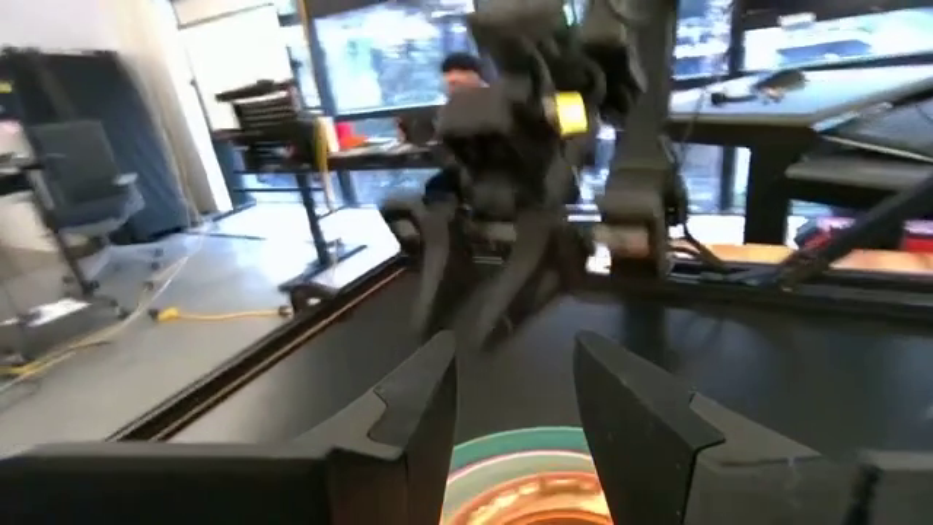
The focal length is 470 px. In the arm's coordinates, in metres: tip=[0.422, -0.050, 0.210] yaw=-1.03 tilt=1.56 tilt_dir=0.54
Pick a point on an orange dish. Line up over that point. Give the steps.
Orange dish: at (525, 493)
Where the gripper would land: below the image
Error right in the image ≈ 0.005 m
Error up in the image ≈ 0.123 m
Image right, in the arm's axes = (cos(yaw), sin(yaw)) = (cos(-1.03), sin(-1.03)) = (0.515, -0.857)
Image up, in the arm's axes = (-sin(yaw), cos(yaw)) = (0.857, 0.515)
Move = error right · image right + error up · image up = 0.005 · (0.515, -0.857) + 0.123 · (0.857, 0.515) = (0.108, 0.059) m
New position = tip + move = (0.422, -0.050) + (0.108, 0.059) = (0.530, 0.009) m
Distance to move = √(0.108² + 0.059²) = 0.123 m
Lined up already (within 0.02 m)? 0.123 ≥ 0.02, so no
